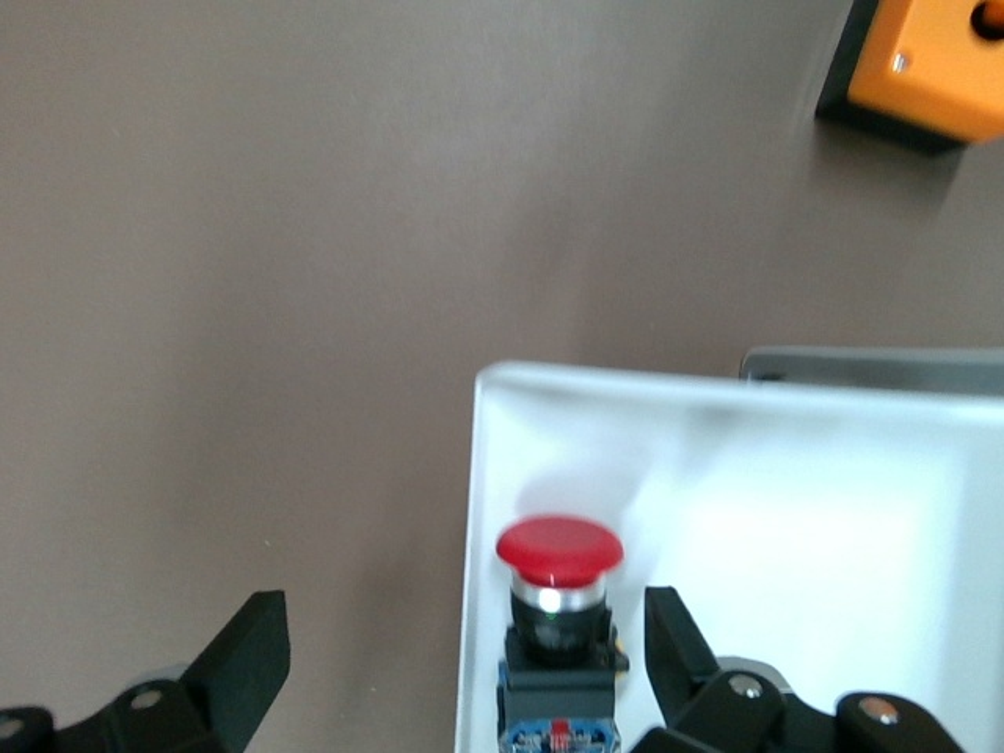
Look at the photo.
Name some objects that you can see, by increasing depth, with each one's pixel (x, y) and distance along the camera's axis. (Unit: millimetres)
red push button switch: [556, 551], 178 mm
white plastic tray: [840, 540], 215 mm
orange and black box: [924, 76], 275 mm

